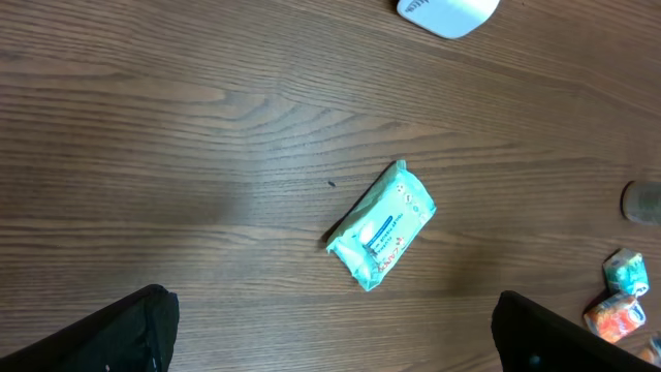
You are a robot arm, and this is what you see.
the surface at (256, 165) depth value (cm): 32
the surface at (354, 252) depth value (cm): 34
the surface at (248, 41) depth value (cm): 31
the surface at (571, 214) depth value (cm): 49
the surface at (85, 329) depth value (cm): 7
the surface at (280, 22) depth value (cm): 32
